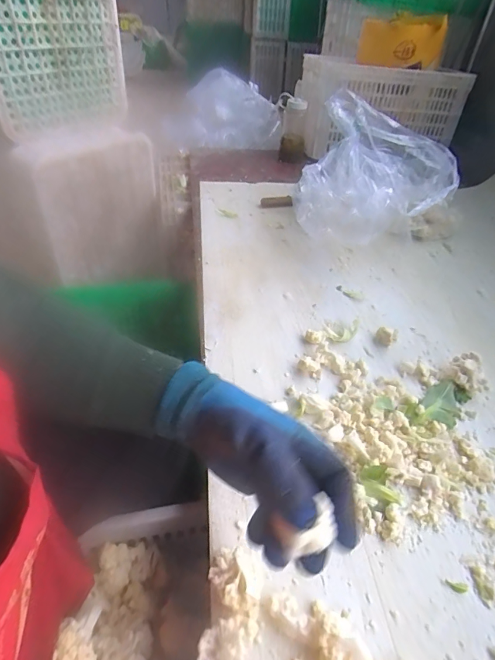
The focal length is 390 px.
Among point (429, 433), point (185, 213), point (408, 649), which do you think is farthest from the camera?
point (185, 213)

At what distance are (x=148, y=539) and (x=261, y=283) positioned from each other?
0.510 metres

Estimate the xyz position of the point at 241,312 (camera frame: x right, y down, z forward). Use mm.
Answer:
(-11, -33, 751)

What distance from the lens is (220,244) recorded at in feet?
3.109

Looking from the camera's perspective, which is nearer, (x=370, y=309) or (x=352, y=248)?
(x=370, y=309)

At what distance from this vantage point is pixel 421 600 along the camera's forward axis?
1.307ft

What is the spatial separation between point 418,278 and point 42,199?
2.988ft

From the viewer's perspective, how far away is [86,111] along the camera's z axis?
98.4cm

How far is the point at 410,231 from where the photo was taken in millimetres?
976

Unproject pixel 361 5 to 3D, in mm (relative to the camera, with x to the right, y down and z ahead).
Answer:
(330, -942, 1132)

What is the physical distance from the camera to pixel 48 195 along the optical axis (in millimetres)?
954

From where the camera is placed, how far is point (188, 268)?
1134 millimetres

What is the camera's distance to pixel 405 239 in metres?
0.966

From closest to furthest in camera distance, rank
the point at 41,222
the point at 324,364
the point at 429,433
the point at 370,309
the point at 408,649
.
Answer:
the point at 408,649, the point at 429,433, the point at 324,364, the point at 370,309, the point at 41,222

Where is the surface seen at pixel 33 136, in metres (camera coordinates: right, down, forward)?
(-0.490, -0.443, 0.895)

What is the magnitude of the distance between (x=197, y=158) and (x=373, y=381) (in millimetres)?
1122

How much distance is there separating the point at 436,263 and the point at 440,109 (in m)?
0.558

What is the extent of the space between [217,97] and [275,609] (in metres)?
1.657

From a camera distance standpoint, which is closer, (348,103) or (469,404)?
(469,404)

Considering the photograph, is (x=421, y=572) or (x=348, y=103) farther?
(x=348, y=103)

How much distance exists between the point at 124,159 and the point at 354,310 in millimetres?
783

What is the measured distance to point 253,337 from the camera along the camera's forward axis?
2.296 feet

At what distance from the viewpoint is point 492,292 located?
32.15 inches
